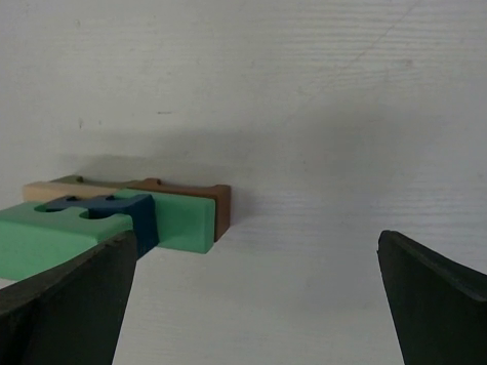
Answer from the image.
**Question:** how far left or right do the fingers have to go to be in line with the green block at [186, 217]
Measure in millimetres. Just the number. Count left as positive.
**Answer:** 41

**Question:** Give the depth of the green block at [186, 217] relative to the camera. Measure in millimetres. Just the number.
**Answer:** 219

